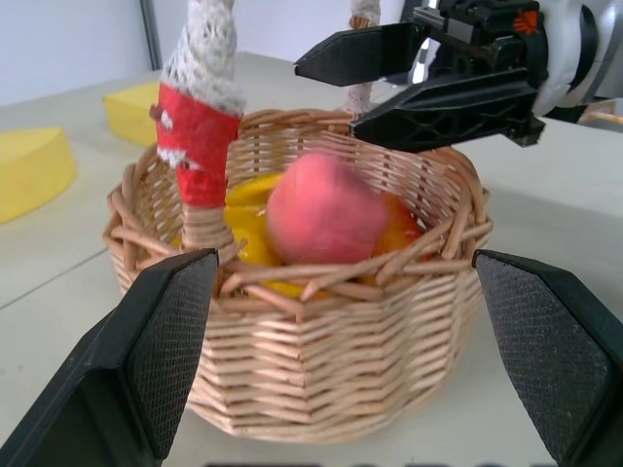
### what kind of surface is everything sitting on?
it's all on a smooth, pale grey or off-white tabletop.

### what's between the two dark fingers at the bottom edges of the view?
a wicker basket

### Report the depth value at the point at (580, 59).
16.0 cm

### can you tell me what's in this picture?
a wicker basket with a red and white wrapped handle holds colorful fruit-like items on a pale table, with yellow blocks behind it and another black robot gripper reaching in from the upper right.

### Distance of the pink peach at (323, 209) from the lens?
20.5 cm

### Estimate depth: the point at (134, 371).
6.0 cm

